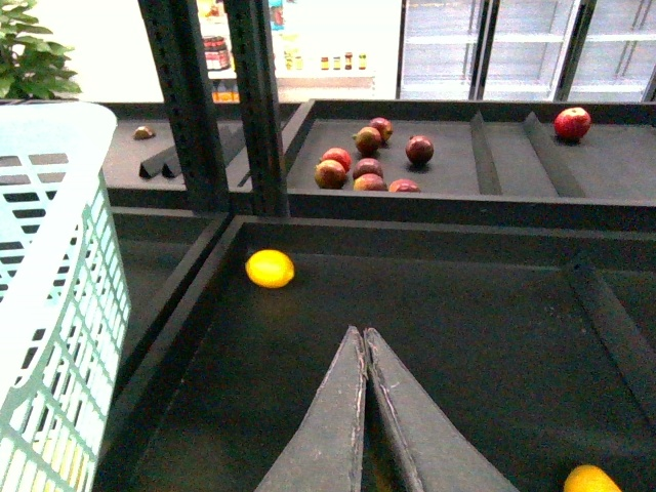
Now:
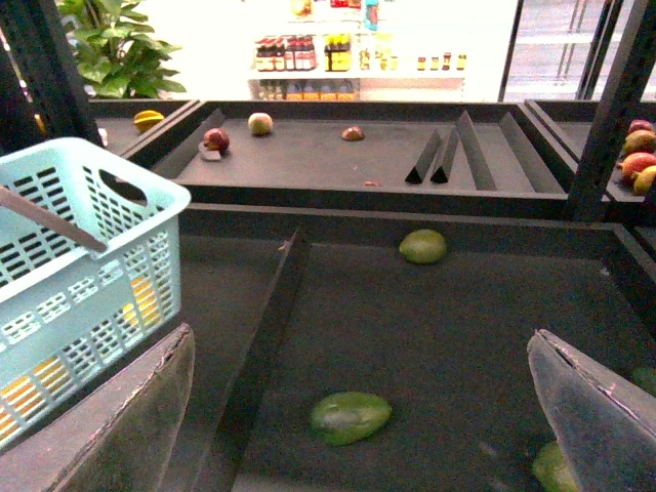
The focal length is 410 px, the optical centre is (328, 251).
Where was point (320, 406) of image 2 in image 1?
hidden
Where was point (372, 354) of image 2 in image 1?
hidden
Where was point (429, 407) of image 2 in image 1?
hidden
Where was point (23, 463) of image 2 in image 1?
on the gripper
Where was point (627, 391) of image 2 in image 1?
on the gripper
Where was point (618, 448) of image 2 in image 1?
on the gripper
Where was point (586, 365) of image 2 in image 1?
on the gripper
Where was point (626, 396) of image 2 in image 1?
on the gripper
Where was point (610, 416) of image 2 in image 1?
on the gripper
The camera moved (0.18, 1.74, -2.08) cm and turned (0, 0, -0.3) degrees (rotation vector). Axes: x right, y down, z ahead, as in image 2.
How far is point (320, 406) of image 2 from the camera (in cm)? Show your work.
Match in image 1: hidden, so can't triangulate
Depth by eye: about 51.1 cm
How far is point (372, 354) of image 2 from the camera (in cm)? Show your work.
Match in image 1: hidden, so can't triangulate
Depth by eye: about 63.7 cm
